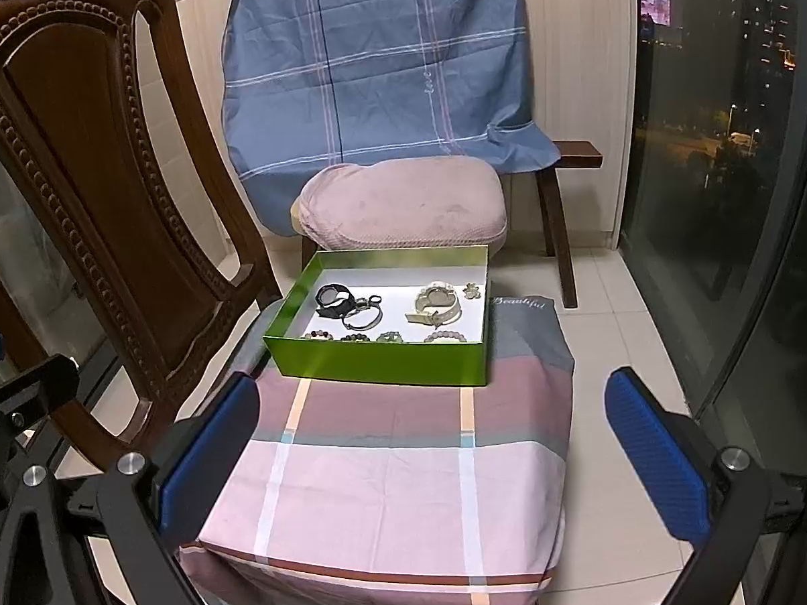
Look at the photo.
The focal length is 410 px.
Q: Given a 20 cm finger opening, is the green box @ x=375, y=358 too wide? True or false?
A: true
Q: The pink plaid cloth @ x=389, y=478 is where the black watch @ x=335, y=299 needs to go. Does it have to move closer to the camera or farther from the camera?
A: closer
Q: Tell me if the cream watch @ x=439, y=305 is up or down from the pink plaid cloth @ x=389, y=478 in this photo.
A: up
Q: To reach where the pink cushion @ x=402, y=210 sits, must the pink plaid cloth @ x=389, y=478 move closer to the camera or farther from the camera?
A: farther
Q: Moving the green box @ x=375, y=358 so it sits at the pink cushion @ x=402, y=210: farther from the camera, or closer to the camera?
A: farther
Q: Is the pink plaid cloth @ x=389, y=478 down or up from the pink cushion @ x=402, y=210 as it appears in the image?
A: down
